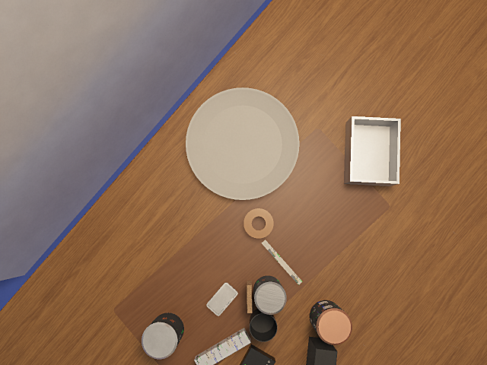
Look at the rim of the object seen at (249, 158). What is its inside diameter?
approx. 26 cm
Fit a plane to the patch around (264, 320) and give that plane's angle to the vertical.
approx. 90°
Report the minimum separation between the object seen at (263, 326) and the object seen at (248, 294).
approx. 1 cm
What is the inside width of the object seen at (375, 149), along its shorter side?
approx. 10 cm
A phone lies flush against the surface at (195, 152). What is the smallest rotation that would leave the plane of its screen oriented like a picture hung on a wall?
approx. 69°
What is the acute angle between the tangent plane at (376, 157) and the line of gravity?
approx. 90°
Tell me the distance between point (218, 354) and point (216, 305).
approx. 11 cm
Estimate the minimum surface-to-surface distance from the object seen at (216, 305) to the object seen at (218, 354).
approx. 5 cm
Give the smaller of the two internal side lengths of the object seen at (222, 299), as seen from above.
approx. 3 cm
